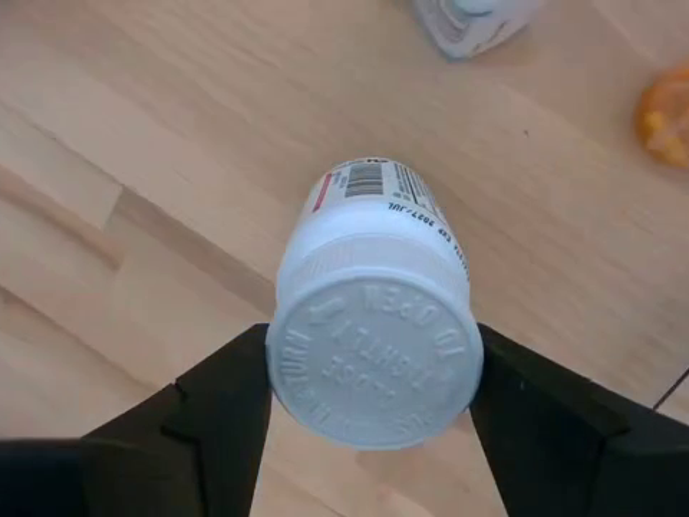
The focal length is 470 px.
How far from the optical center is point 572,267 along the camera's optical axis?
18.6 centimetres

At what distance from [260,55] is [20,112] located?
0.118 m

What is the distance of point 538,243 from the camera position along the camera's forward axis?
0.612 feet

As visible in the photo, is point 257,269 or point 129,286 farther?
point 129,286

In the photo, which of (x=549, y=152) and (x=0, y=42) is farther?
(x=0, y=42)

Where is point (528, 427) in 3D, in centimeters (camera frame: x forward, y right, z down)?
(7.8, 3.1, 2.8)

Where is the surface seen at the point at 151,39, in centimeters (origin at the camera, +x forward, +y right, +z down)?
(19.5, -8.2, -9.3)

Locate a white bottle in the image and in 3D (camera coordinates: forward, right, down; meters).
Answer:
[372,329], at (0.086, 0.005, 0.013)

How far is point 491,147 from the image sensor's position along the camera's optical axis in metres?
0.184

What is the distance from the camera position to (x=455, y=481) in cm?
36.5

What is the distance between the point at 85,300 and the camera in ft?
1.252

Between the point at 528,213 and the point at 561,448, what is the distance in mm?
131

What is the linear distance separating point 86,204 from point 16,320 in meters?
0.127

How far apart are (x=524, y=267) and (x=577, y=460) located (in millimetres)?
131

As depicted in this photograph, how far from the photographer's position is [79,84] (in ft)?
0.666

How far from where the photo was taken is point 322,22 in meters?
0.185

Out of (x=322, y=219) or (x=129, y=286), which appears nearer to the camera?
(x=322, y=219)

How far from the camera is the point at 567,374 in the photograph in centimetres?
8.0
